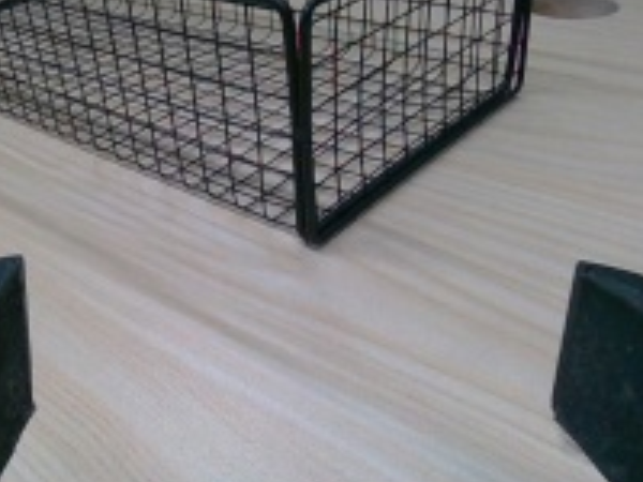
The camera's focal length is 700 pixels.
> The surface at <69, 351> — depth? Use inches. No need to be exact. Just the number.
7
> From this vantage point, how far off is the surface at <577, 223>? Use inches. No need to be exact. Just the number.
9
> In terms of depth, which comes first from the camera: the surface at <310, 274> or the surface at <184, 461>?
surface at <184, 461>
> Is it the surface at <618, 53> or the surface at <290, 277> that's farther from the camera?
surface at <618, 53>
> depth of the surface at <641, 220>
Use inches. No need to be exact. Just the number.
9
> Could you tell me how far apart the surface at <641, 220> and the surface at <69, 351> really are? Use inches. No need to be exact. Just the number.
7
